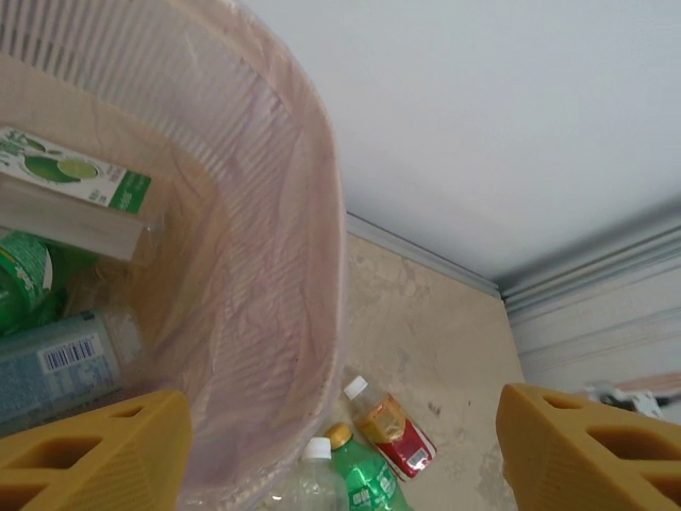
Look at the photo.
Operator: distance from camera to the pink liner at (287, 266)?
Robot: 20.8 centimeters.
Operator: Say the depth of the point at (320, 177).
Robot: 21.9 centimeters.
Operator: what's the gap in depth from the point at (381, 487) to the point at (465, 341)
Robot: 34.2 centimeters.
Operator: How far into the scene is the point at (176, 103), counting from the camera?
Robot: 26.0 centimeters.
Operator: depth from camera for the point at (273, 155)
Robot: 24.7 centimeters.
